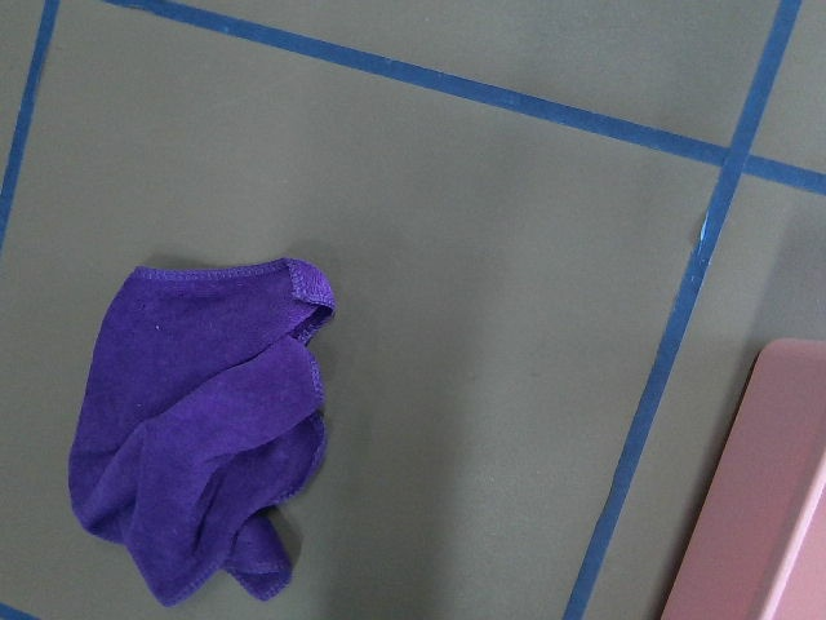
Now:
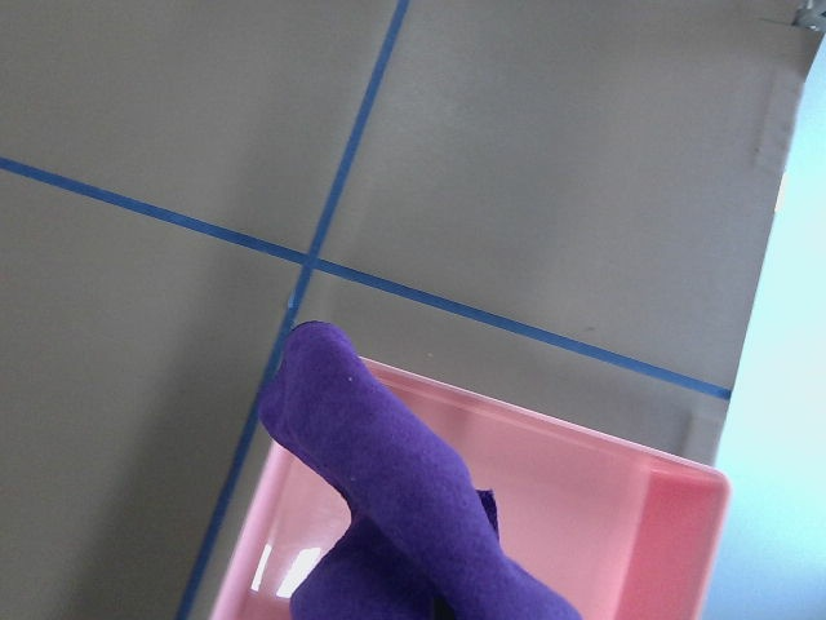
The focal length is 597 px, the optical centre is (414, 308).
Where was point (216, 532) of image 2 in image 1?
[591, 579]
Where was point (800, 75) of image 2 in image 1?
out of view
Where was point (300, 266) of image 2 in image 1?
[717, 170]
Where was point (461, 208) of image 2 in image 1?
out of view
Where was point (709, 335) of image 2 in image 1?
out of view
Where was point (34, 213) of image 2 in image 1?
[295, 110]
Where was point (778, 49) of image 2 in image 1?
out of view
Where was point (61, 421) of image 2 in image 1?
[363, 416]
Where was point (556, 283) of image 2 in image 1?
out of view
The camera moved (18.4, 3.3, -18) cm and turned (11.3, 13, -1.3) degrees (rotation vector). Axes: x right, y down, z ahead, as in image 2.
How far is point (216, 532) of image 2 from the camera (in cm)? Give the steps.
In image 1: (591, 579)
Lens distortion: small
With the camera's turn undone = (591, 579) rotated by (-11.3, -13, 1.3) degrees = (454, 725)
Disparity in x = 454 - 216 = 238 px
Pixels from centre = 454 - 414 = 40 px
Depth = (focal length * move right - pixels from centre * move ahead) / disparity = (597 * 18.4 - 40 * (-18)) / 238 = (10984.8 - (-720)) / 238 = 11704.8 / 238 = 49.2 cm
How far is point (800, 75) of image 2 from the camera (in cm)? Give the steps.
In image 1: out of view, so can't triangulate
Estimated depth ≈ 58.5 cm
